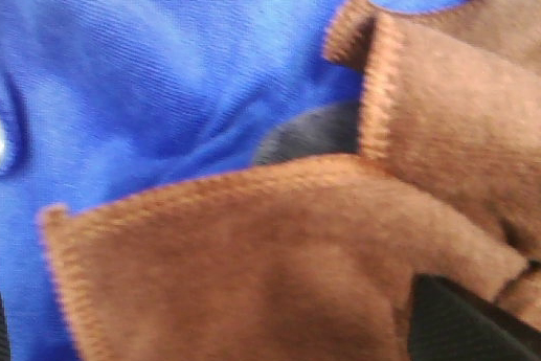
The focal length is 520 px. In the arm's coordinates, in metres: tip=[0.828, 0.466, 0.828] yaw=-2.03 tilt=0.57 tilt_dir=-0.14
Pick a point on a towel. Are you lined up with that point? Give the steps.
Towel: pixel (290, 302)
Where the gripper would land: (203, 320)
Offset right in the picture ≈ 0.019 m
Offset up in the picture ≈ 0.004 m
Picture right, in the arm's axes = (cos(yaw), sin(yaw)) = (cos(-2.03), sin(-2.03)) = (-0.443, -0.896)
Picture up, in the arm's axes = (-sin(yaw), cos(yaw)) = (0.896, -0.443)
Move = offset right * picture right + offset up * picture up = 0.019 * (-0.443, -0.896) + 0.004 * (0.896, -0.443) = (-0.005, -0.019) m
New position = tip + move = (0.828, 0.466) + (-0.005, -0.019) = (0.823, 0.447) m
Length of the move = sqrt((-0.005)^2 + (-0.019)^2) = 0.01965 m
Lined up (within 0.02 m)? 0.01965 < 0.02, so yes
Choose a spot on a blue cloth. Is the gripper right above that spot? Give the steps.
Blue cloth: pixel (165, 72)
Where the gripper would land: (203, 320)
Offset right in the picture ≈ -0.020 m
Offset up in the picture ≈ 0.076 m
Picture right, in the arm's axes = (cos(yaw), sin(yaw)) = (cos(-2.03), sin(-2.03)) = (-0.443, -0.896)
Picture up, in the arm's axes = (-sin(yaw), cos(yaw)) = (0.896, -0.443)
Move = offset right * picture right + offset up * picture up = -0.020 * (-0.443, -0.896) + 0.076 * (0.896, -0.443) = (0.077, -0.016) m
New position = tip + move = (0.828, 0.466) + (0.077, -0.016) = (0.905, 0.450) m
Length of the move = sqrt(0.077^2 + (-0.016)^2) = 0.079 m
Lined up (within 0.02 m)? 0.079 >= 0.02, so no
